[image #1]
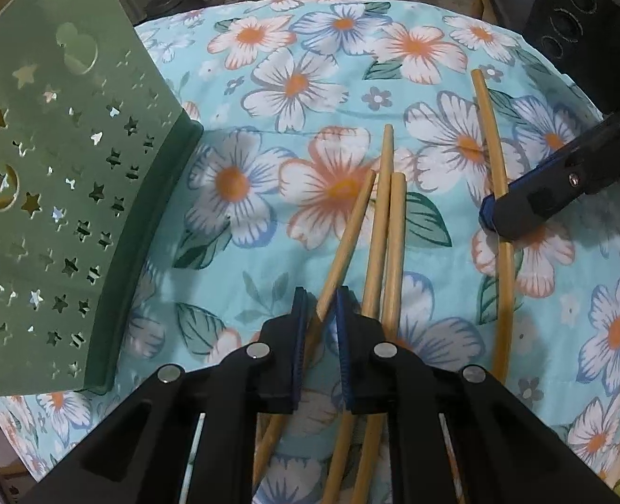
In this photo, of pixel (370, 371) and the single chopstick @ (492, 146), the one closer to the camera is pixel (370, 371).
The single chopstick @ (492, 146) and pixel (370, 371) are 11.2 cm apart.
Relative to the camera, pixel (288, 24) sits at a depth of 16.6 cm.
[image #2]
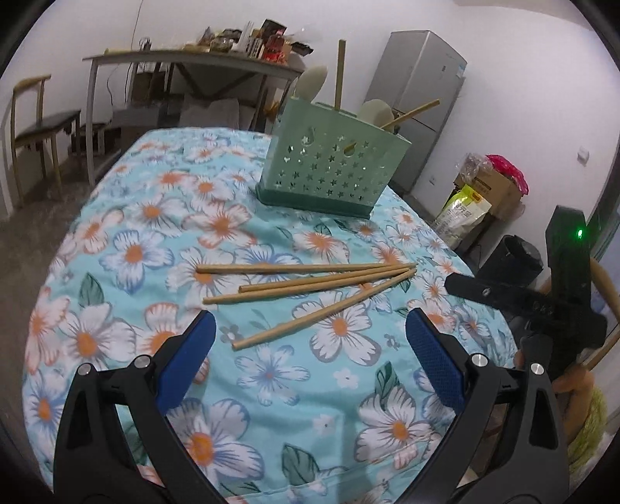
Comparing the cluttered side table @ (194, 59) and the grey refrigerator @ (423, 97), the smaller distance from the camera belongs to the cluttered side table.
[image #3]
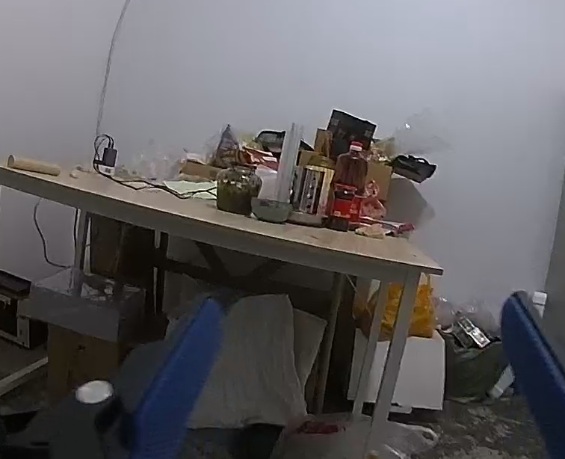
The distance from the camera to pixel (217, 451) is 129.4 cm.
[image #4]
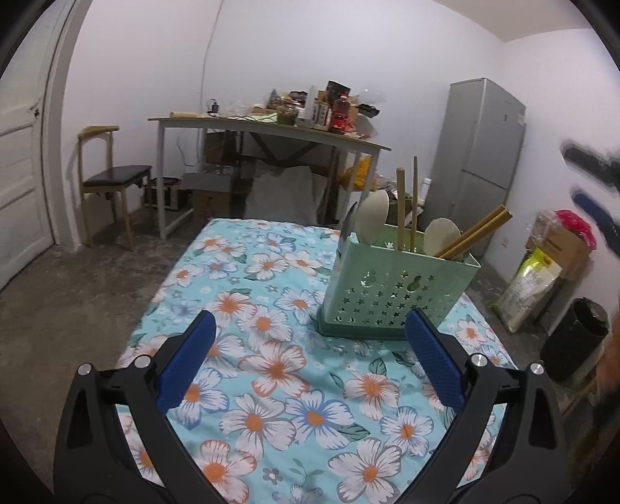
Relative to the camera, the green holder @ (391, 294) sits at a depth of 27.4 cm.
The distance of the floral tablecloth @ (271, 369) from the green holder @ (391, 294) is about 16.4 cm.
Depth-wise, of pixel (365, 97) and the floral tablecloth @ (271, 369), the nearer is the floral tablecloth @ (271, 369).
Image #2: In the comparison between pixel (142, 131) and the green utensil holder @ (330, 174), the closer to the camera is the green utensil holder @ (330, 174).
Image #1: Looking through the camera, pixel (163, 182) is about 14.6 cm away.
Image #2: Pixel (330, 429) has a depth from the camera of 11.7 cm.
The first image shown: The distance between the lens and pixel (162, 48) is 18.4 cm.
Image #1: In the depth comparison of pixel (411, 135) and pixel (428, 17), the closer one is pixel (411, 135).
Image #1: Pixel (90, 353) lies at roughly 11.7 cm from the camera.
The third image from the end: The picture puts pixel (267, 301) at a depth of 18.3 cm.
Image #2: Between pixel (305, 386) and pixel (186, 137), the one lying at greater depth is pixel (186, 137).
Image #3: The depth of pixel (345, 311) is 184.5 cm.
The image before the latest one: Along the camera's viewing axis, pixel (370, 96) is 219.0 cm out.
